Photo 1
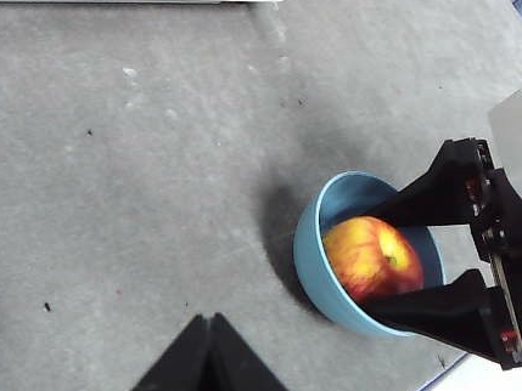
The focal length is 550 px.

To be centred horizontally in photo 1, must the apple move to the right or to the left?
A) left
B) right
A
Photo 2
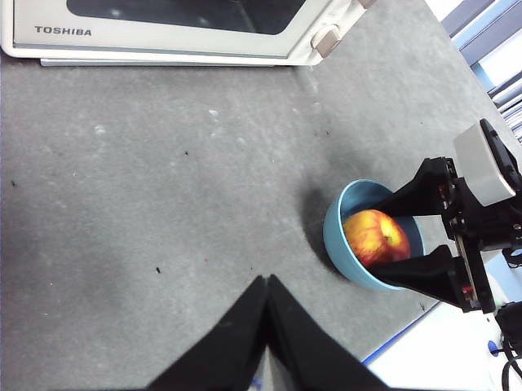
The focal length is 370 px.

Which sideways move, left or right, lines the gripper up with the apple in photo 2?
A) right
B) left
A
